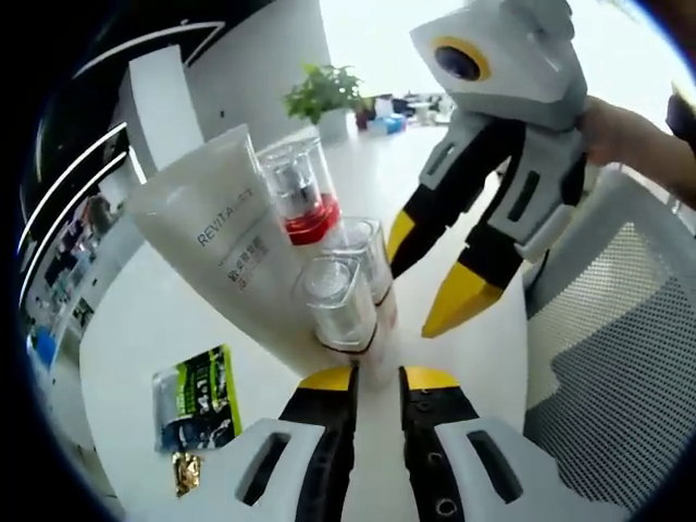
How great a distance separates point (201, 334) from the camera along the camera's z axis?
233mm

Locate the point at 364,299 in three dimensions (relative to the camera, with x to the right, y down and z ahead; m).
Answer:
(-0.002, 0.015, 0.105)

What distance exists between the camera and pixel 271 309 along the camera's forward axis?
0.284ft

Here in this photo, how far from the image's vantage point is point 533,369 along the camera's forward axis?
151 millimetres

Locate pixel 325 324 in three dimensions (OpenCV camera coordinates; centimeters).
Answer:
(-2.0, 2.5, 9.9)

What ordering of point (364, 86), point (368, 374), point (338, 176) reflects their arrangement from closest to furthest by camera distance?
point (368, 374) < point (338, 176) < point (364, 86)

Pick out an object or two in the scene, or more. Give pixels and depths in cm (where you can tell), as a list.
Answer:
- green sachet (198, 397): 16.8 cm
- white worktop (153, 315)
- white Revitalift tube (224, 245): 6.7 cm
- red collar (313, 225): 11.5 cm

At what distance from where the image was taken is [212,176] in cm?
6.1

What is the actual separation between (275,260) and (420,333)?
149 millimetres

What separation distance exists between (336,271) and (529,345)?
0.192 metres

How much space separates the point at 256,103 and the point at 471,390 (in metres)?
2.906

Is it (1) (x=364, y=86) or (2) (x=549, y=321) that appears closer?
(2) (x=549, y=321)

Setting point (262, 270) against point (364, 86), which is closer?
point (262, 270)

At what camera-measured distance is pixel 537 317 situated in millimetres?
188

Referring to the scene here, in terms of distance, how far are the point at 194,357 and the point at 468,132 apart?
1.142 feet

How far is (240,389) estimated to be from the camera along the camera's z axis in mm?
177

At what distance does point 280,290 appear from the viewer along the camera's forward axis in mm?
92

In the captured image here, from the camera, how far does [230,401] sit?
16.7cm
